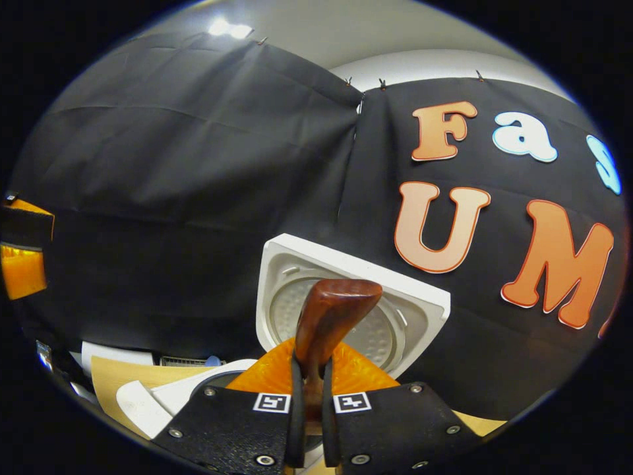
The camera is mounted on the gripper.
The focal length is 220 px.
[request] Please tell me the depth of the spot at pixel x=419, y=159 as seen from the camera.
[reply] 71.4cm.
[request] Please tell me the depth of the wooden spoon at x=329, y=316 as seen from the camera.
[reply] 7.8cm.
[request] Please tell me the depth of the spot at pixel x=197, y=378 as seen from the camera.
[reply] 21.6cm.
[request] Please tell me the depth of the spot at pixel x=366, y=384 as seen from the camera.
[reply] 7.5cm.
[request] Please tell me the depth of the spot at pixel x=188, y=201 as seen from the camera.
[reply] 58.8cm.
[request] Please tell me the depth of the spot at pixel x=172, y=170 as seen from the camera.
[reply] 53.1cm.
